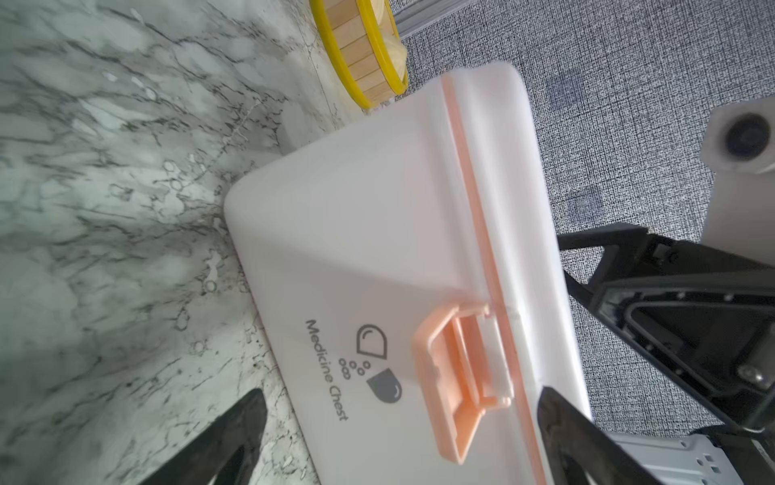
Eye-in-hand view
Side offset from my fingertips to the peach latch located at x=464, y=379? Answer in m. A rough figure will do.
right: 0.03 m
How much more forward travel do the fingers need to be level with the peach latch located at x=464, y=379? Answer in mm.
~13 mm
